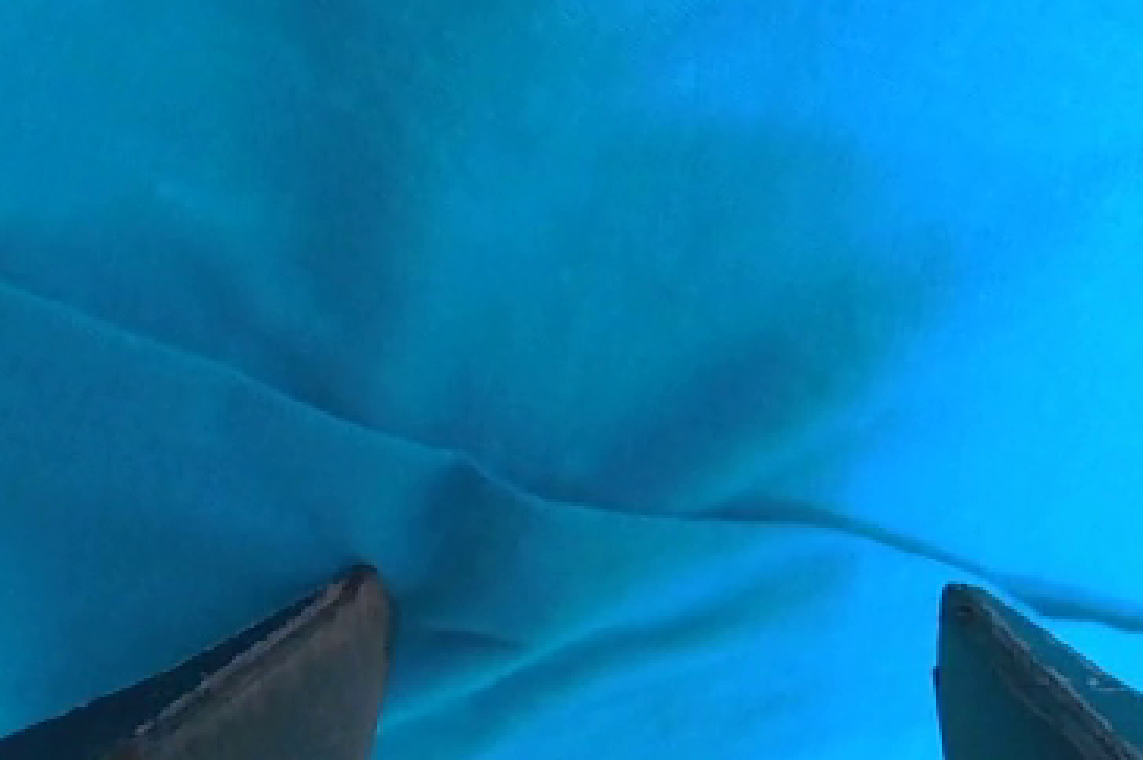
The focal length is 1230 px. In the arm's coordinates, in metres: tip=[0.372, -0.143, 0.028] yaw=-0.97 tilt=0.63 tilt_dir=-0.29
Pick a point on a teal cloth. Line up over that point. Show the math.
Teal cloth: pixel (686, 183)
Spot straight below the gripper: (602, 552)
Offset right in the image ≈ 0.014 m
Offset up in the image ≈ 0.046 m
Image right, in the arm's axes = (cos(yaw), sin(yaw)) = (cos(-0.97), sin(-0.97)) = (0.565, -0.825)
Image up, in the arm's axes = (-sin(yaw), cos(yaw)) = (0.825, 0.565)
Move = offset right × image right + offset up × image up = 0.014 × (0.565, -0.825) + 0.046 × (0.825, 0.565) = (0.046, 0.014) m
Goal = tip + move = (0.372, -0.143) + (0.046, 0.014) = (0.418, -0.129) m
Distance to move = √(0.046² + 0.014²) = 0.048 m
Lined up already (within 0.02 m)? 0.048 ≥ 0.02, so no
